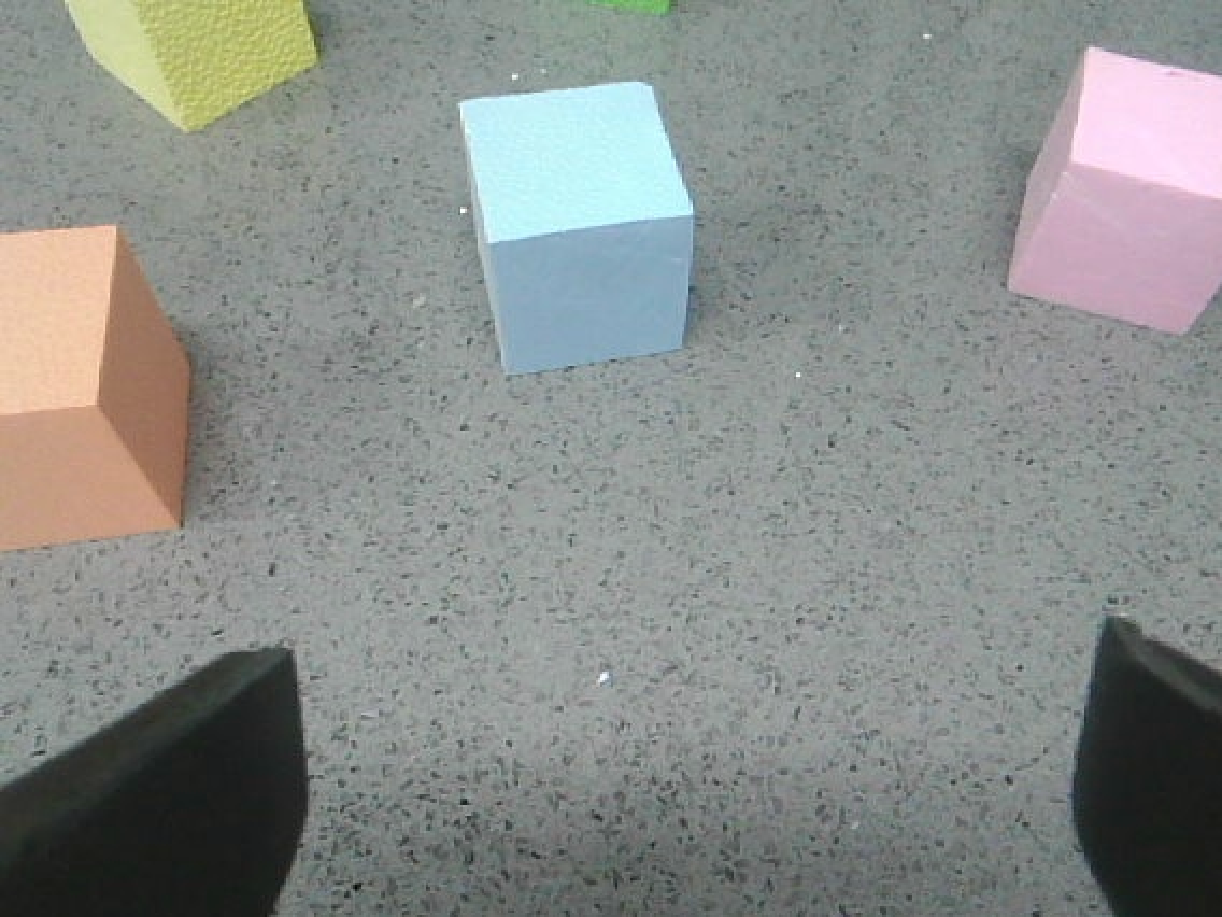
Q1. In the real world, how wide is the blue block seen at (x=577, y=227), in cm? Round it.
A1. Somewhere near 6 cm.

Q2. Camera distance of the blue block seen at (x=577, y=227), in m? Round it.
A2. Close to 0.29 m.

